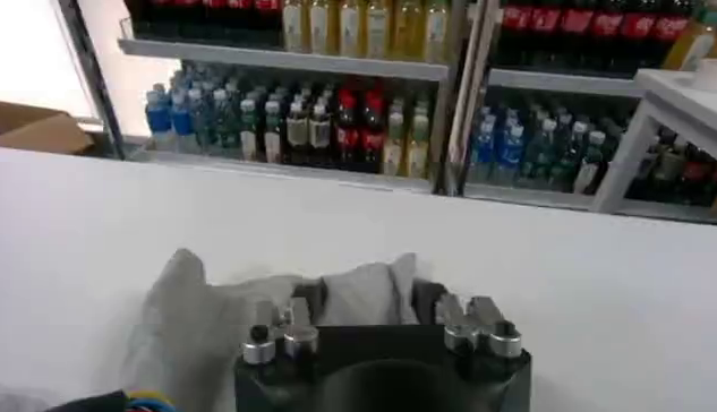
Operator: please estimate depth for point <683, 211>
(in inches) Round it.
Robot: around 40 inches
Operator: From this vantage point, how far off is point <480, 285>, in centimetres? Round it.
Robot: around 22 centimetres
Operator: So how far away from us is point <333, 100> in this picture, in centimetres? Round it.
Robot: around 106 centimetres
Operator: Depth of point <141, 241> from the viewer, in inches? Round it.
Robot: around 9 inches
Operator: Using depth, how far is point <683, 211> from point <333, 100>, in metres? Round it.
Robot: around 1.01 metres
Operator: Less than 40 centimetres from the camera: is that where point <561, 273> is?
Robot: yep
